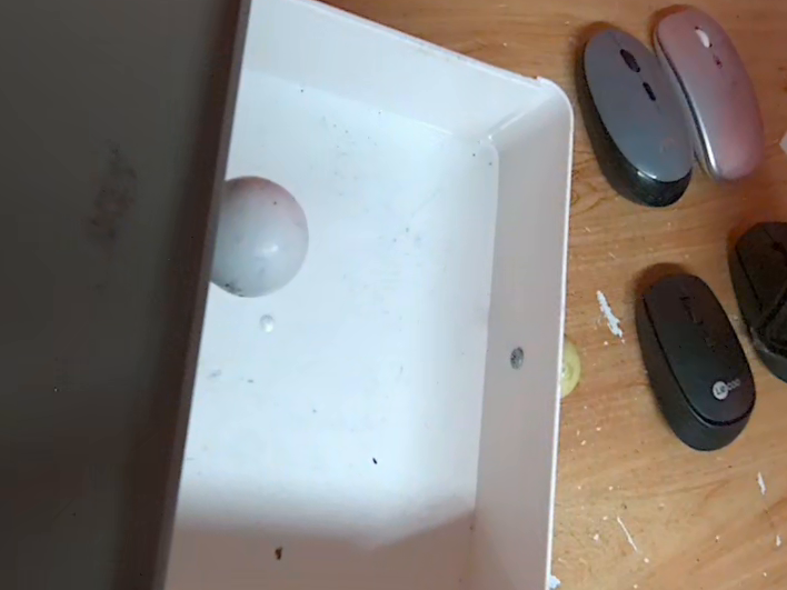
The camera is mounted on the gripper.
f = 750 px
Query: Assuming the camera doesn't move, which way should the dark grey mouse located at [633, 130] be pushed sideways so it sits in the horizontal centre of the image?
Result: left
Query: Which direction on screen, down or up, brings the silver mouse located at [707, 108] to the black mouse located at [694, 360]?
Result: down
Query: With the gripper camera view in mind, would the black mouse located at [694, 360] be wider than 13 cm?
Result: No
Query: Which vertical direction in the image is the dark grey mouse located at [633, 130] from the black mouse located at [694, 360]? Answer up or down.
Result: up
